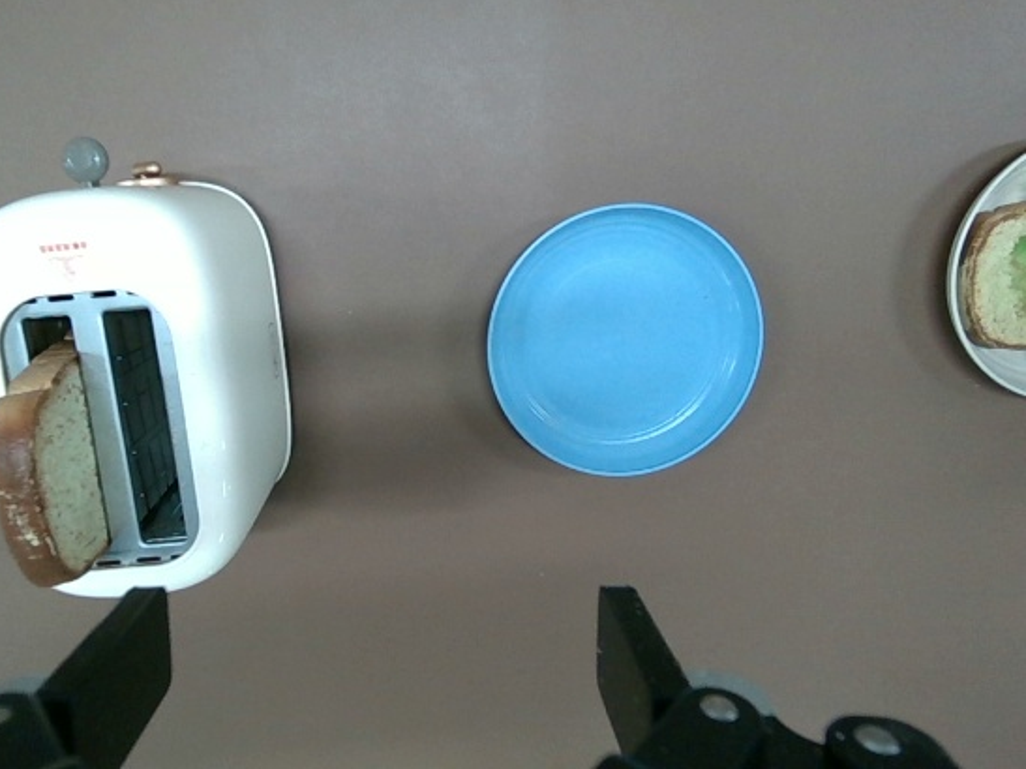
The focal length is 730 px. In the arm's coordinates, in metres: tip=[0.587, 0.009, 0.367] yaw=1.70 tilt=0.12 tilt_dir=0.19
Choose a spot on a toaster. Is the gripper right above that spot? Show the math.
Toaster: at (229, 357)
Where the gripper would land: (413, 303)
Offset right in the image ≈ -0.096 m
Offset up in the image ≈ -0.001 m
Image right, in the arm's axes = (cos(yaw), sin(yaw)) = (cos(1.70), sin(1.70)) = (-0.129, 0.992)
Image up, in the arm's axes = (-sin(yaw), cos(yaw)) = (-0.992, -0.129)
Move = offset right * image right + offset up * image up = -0.096 * (-0.129, 0.992) + (-0.001) * (-0.992, -0.129) = (0.013, -0.095) m
Target = tip + move = (0.587, 0.009) + (0.013, -0.095) = (0.600, -0.086) m
Distance to move = sqrt(0.013^2 + (-0.095)^2) = 0.096 m
Lined up (within 0.02 m)? 0.096 >= 0.02, so no
